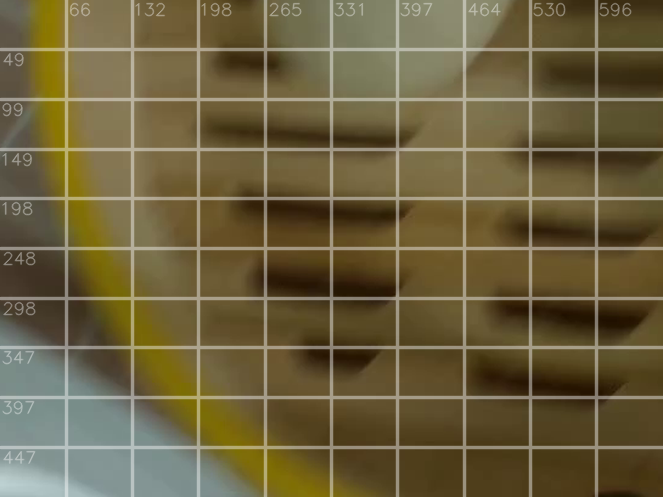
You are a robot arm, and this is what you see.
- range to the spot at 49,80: 0.228 m
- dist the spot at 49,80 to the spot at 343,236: 0.068 m
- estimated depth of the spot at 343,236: 0.234 m
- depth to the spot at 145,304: 0.215 m
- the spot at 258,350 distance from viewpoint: 0.234 m
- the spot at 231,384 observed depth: 0.223 m
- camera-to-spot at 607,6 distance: 0.226 m
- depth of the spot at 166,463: 0.251 m
